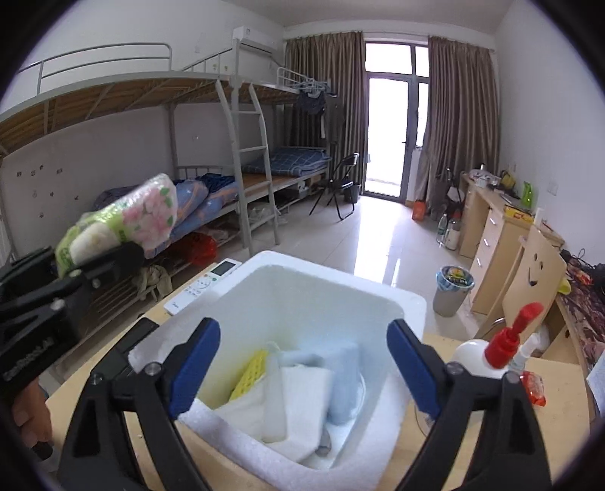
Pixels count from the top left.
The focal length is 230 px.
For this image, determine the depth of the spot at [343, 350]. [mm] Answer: 208 mm
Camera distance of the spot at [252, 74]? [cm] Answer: 250.1 cm
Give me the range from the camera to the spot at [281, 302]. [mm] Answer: 242 mm
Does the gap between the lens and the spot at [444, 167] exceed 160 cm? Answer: yes
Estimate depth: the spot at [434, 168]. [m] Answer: 2.599 m
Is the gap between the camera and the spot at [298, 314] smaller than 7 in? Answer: no
